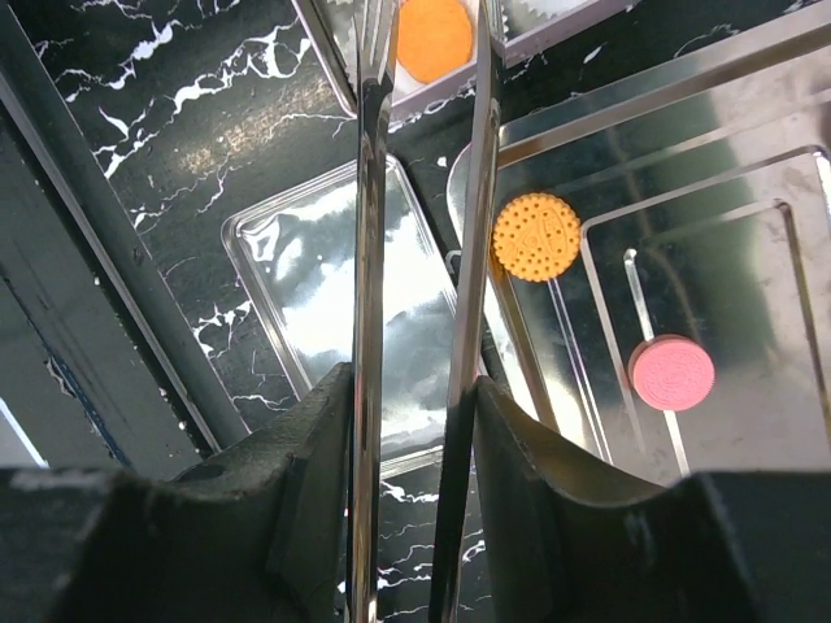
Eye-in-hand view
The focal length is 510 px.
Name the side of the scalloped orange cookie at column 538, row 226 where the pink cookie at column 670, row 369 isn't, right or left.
left

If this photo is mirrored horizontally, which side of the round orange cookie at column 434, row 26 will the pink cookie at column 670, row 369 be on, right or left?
left

